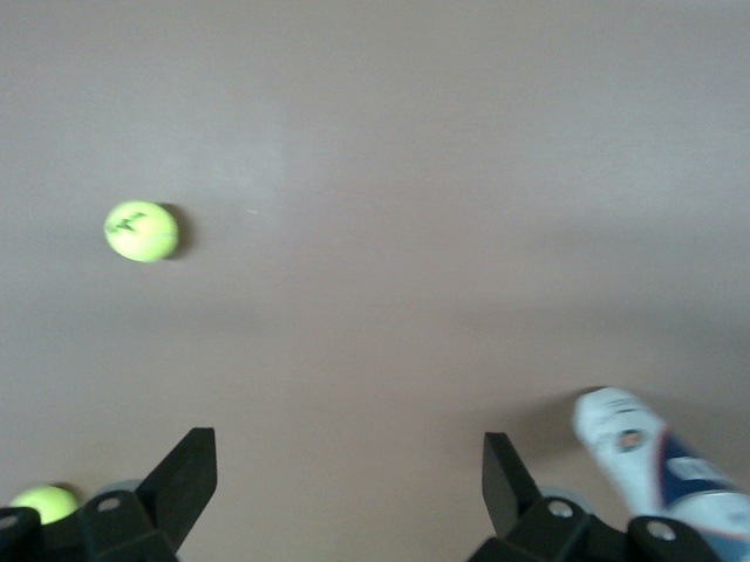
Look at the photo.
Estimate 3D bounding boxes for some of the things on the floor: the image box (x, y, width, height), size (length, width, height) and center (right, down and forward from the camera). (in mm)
1. yellow tennis ball: [104, 201, 74, 61], [66, 64, 61], [-258, -57, 520] mm

